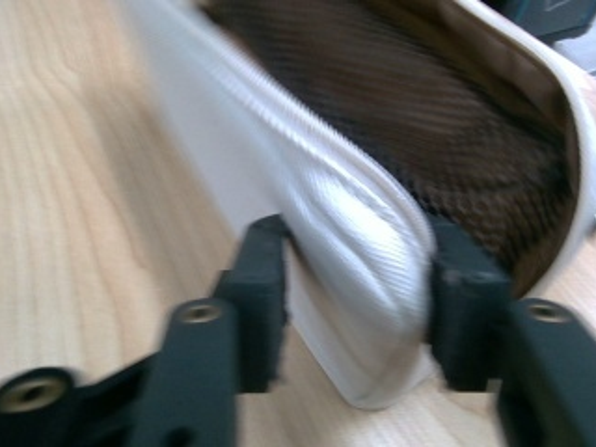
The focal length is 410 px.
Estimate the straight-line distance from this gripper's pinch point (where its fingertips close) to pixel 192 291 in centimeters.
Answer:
8.6

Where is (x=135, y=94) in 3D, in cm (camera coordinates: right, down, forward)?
(-9.8, -7.8, 24.7)

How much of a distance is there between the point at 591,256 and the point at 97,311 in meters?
0.230

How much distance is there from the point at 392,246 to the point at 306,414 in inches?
3.57

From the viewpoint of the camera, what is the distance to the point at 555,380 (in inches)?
2.09

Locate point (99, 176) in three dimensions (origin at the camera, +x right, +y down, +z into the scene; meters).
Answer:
(-0.099, -0.024, 0.207)

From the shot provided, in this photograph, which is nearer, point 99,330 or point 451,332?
point 451,332

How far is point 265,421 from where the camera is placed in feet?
0.472

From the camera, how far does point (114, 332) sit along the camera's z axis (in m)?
0.160

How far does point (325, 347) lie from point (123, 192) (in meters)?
0.129

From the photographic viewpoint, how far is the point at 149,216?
194mm

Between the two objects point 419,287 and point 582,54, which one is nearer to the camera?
point 419,287

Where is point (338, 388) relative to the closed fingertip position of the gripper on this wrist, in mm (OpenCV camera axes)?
(1, 55, 39)

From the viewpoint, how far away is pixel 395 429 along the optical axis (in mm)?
144

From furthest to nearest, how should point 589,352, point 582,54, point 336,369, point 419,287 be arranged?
point 582,54, point 336,369, point 419,287, point 589,352

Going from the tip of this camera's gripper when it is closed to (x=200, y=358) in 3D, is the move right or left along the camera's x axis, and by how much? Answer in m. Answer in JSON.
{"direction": "left", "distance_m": 0.028}

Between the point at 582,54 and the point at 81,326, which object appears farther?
the point at 582,54

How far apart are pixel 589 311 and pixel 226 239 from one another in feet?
0.553

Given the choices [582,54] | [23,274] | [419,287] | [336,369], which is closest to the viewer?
[419,287]

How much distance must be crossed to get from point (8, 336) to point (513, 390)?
0.567 ft

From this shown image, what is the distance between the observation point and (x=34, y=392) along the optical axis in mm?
58

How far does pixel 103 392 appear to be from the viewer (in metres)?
0.062

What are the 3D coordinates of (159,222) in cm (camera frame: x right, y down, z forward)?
(-6.5, 0.0, 19.2)

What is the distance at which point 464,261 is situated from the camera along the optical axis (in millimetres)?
77

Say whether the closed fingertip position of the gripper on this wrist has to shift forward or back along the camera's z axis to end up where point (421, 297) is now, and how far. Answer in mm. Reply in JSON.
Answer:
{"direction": "back", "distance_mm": 30}

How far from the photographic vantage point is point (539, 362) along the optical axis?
2.26 inches
